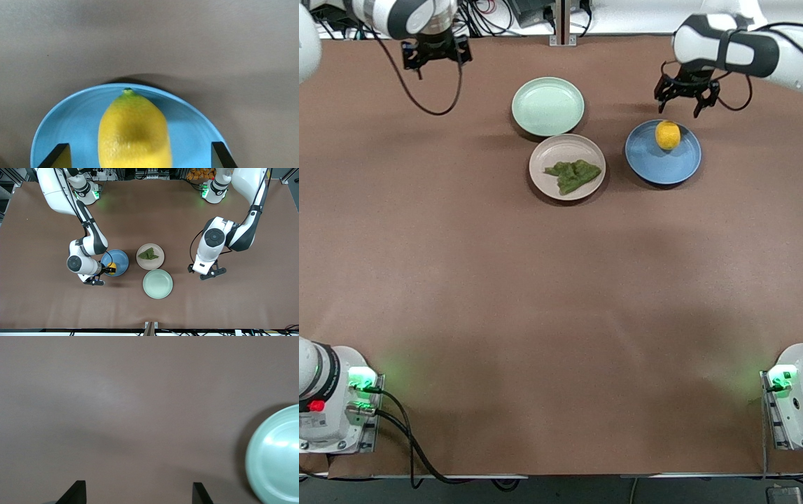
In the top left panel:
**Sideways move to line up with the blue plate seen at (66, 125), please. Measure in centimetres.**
left: 8

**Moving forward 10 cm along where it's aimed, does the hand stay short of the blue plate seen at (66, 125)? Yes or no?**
no

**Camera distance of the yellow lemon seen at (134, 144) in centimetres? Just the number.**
18

